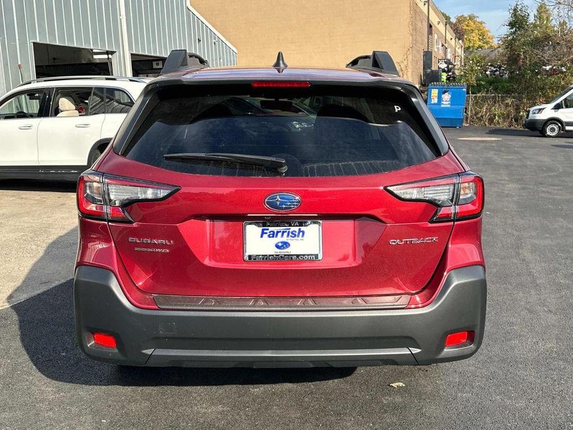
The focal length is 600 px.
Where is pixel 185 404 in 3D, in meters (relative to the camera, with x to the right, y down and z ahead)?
(-0.54, 1.02, 3.24)

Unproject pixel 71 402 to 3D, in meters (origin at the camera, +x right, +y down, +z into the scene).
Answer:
(-1.16, 1.01, 3.27)

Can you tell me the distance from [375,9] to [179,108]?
114ft

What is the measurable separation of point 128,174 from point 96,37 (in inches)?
611

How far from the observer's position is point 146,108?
301cm

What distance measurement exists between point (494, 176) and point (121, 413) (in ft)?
33.8

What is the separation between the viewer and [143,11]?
19.5 m

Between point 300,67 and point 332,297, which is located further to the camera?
point 300,67

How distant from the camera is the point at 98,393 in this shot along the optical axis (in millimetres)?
3359

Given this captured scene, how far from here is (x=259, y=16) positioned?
122ft

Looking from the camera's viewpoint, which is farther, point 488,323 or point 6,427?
point 488,323

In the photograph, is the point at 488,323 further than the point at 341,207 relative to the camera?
Yes

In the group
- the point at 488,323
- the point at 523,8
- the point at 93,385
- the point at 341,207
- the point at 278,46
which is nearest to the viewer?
the point at 341,207

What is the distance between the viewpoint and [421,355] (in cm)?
281

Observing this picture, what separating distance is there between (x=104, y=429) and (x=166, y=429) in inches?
12.2

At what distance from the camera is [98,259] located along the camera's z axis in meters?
2.82

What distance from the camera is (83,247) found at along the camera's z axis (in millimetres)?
2891

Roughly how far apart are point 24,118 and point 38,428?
809 centimetres

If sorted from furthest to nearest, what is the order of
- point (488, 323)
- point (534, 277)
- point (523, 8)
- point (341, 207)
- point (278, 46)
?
point (278, 46), point (523, 8), point (534, 277), point (488, 323), point (341, 207)

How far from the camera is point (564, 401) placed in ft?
10.6

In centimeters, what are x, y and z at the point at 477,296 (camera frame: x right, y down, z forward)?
(90, 38, 283)

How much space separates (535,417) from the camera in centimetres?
309

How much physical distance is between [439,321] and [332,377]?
1.00m
